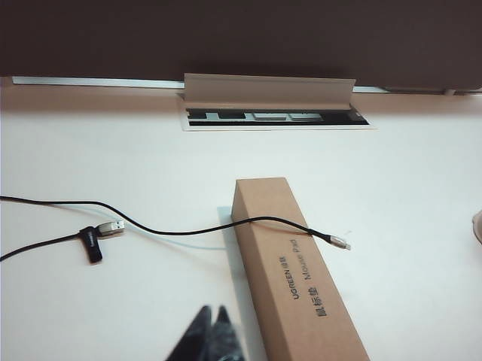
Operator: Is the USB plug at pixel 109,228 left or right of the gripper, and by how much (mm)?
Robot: 158 to the left
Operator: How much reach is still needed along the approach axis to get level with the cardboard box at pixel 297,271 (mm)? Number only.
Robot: 184
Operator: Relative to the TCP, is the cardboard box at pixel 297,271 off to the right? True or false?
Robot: True.
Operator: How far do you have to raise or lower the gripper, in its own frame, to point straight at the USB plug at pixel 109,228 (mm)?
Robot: 168 down
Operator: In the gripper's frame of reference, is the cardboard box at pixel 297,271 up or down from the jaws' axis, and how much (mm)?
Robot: 159 down
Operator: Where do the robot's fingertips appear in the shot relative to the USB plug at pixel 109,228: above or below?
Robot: Below.
